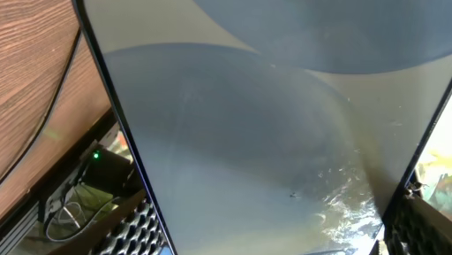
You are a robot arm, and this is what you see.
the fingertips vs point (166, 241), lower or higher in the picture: Higher.
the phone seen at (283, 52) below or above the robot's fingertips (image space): Above.
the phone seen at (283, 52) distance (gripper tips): 6 centimetres.
